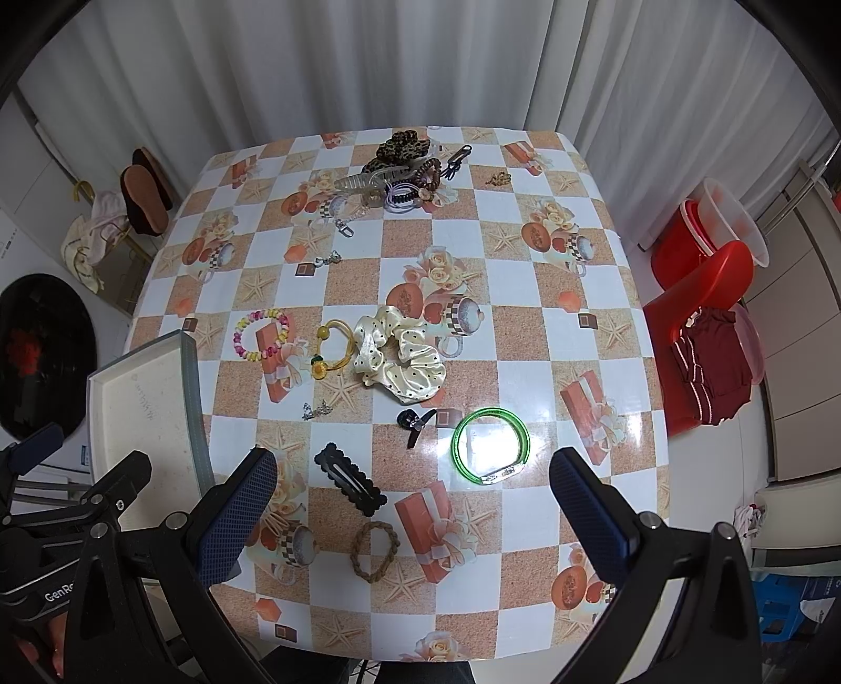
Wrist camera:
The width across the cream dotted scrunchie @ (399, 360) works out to 7.0 cm.
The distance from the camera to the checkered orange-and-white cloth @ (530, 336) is 34.7 cm.
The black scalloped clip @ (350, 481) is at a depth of 29.6 cm.
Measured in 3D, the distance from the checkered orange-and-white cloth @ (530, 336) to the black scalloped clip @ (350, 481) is 24.6 cm.
